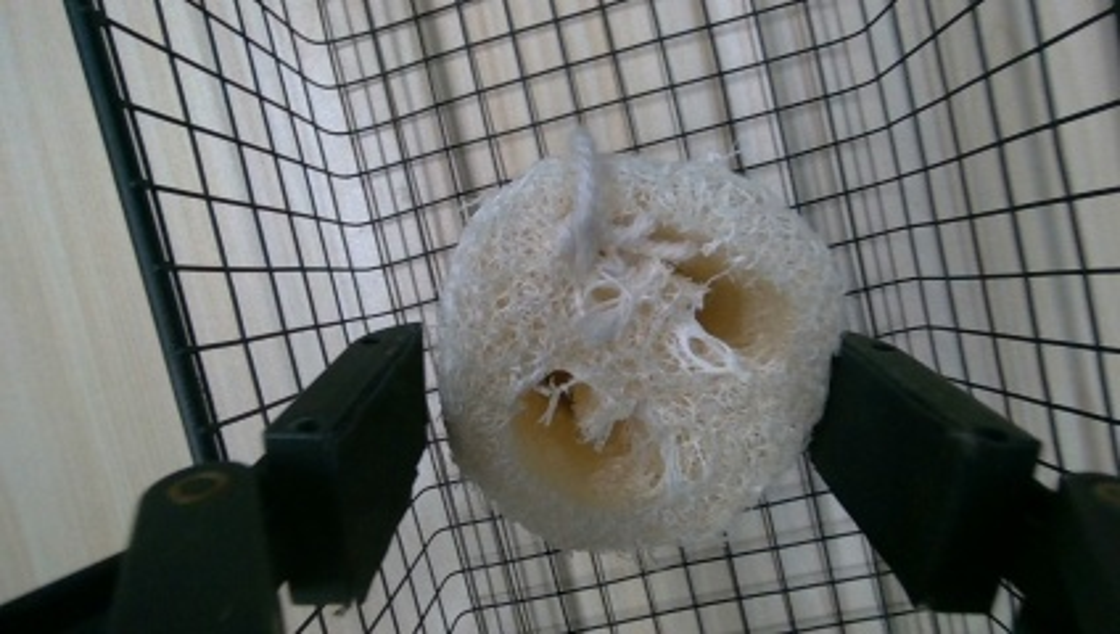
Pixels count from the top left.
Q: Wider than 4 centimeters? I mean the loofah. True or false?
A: True.
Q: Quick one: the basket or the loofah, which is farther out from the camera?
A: The basket lies farther out.
